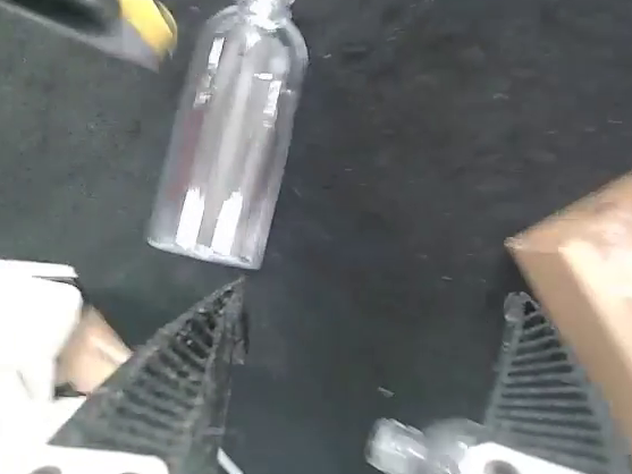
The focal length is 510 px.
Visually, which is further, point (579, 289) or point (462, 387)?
point (462, 387)

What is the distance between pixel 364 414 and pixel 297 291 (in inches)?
2.33

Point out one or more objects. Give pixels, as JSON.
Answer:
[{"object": "brown cardboard box", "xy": [605, 260]}]

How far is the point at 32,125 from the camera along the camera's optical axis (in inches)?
8.90

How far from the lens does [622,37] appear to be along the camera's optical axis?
0.22 metres

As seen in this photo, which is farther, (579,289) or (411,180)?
(411,180)

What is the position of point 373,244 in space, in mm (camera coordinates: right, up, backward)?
(25, -3, -222)

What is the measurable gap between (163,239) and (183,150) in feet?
0.13

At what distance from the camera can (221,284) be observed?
0.22m

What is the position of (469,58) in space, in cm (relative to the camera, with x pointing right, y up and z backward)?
(6.5, 7.6, -22.2)

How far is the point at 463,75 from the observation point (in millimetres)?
222

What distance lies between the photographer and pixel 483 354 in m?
0.22

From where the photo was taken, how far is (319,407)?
8.77 inches

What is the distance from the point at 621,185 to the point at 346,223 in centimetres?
11.3

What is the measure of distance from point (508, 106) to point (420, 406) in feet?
0.43

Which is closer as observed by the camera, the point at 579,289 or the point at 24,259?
the point at 579,289

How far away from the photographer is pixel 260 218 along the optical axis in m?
0.21

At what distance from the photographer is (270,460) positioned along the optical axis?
0.731ft
